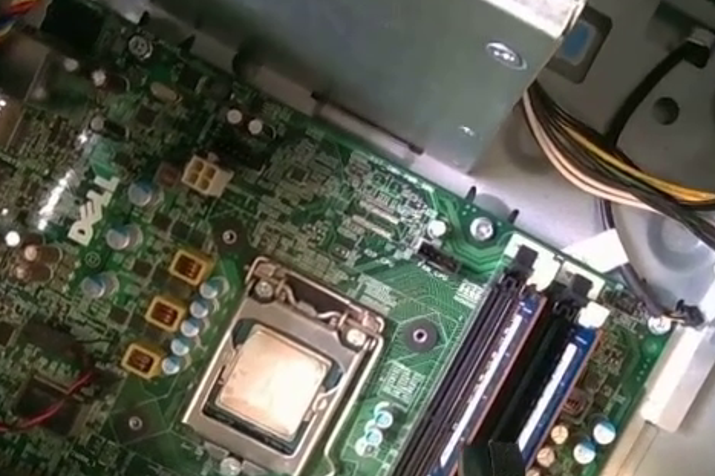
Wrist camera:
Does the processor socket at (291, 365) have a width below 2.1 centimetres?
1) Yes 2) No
2
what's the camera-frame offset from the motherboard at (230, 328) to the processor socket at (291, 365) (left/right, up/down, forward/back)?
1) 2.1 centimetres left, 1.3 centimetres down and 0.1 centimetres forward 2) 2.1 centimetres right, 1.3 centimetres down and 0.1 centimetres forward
2
